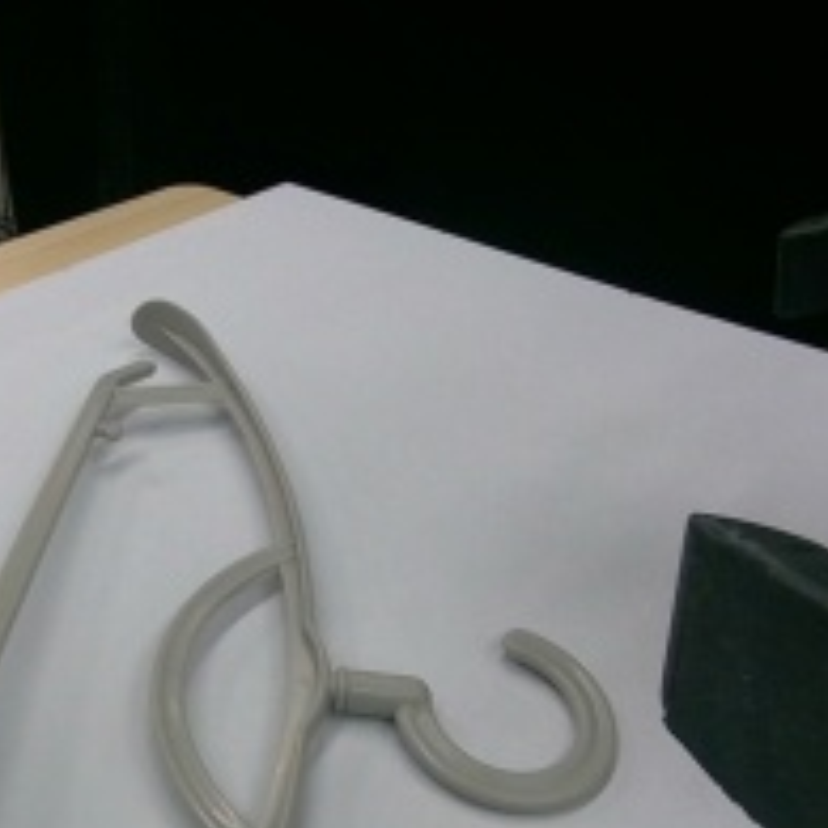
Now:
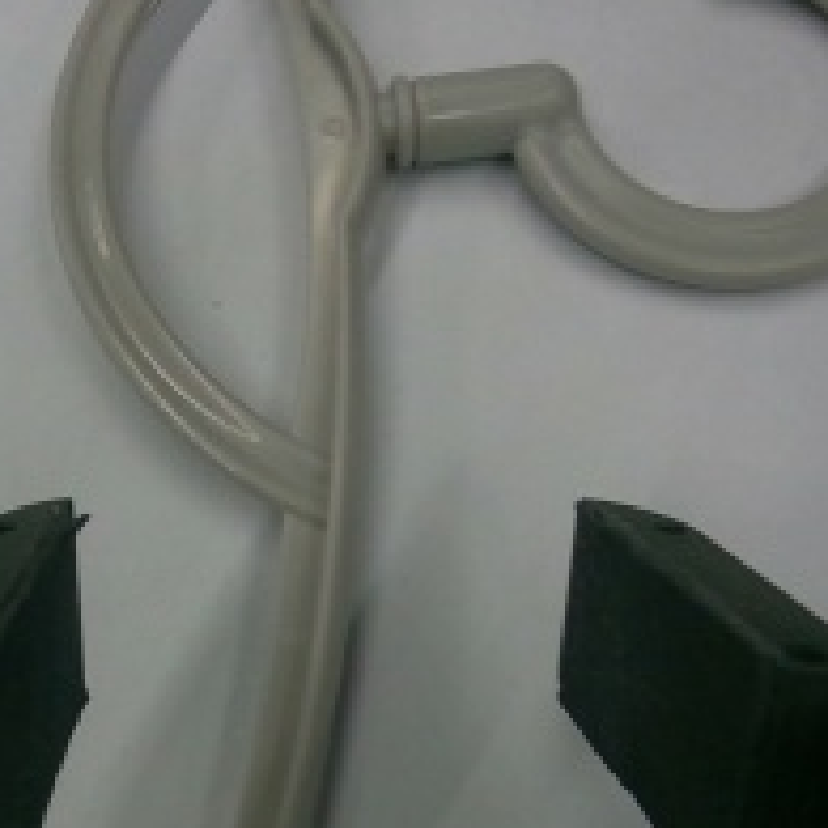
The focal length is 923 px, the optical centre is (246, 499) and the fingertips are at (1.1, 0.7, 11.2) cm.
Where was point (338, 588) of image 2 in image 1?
out of view
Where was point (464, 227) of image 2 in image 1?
[366, 752]
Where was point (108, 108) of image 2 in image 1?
[192, 640]
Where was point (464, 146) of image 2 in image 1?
[371, 707]
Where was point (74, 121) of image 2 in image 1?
[174, 640]
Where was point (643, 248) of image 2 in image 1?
[461, 780]
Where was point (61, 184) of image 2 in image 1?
[159, 670]
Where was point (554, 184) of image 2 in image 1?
[415, 738]
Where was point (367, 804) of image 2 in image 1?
out of view
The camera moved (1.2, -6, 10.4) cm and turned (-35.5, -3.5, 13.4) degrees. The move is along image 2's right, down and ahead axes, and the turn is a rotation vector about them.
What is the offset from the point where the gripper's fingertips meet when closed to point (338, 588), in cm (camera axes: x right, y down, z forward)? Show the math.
Match in image 1: out of view, so can't triangulate
Estimated depth ≈ 12.3 cm
Right of the camera = (x - centre x) × depth / focal length = (338 - 246) × 12.3 / 923 = 1.2 cm
Down from the camera = (y - centre y) × depth / focal length = (588 - 499) × 12.3 / 923 = 1.2 cm
From the fingertips = (right, down, depth) - fingertips = (1.2, 1.2, 12.3) - (1.1, 0.7, 11.2) = (0.1, 0.5, 1.1) cm
If I closed now, would that point be between the fingertips? maybe
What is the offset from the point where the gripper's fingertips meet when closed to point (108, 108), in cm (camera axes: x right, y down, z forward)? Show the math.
Match in image 1: (192, 640)
Lens distortion: small
Corrected for the turn = (192, 640) rotated by (35.5, 3.5, -13.4) degrees = (211, 42)
Parallax in x = 211 - 108 = 103 px
Pixels from centre = 211 - 246 = -35 px
Depth = (focal length × move right - pixels from centre × move ahead) / parallax = (923 × 1.2 - (-35) × 10.4) / 103 = (1107.6 - (-364)) / 103 = 1471.6 / 103 = 14.3 cm
Right of the camera = (x - centre x) × depth / focal length = (108 - 246) × 14.3 / 923 = -2.1 cm
Down from the camera = (y - centre y) × depth / focal length = (108 - 499) × 14.3 / 923 = -6.1 cm
From the fingertips = (right, down, depth) - fingertips = (-2.1, -6.1, 14.3) - (1.1, 0.7, 11.2) = (-3.2, -6.8, 3.1) cm
If I closed now, would that point be between the fingertips? no
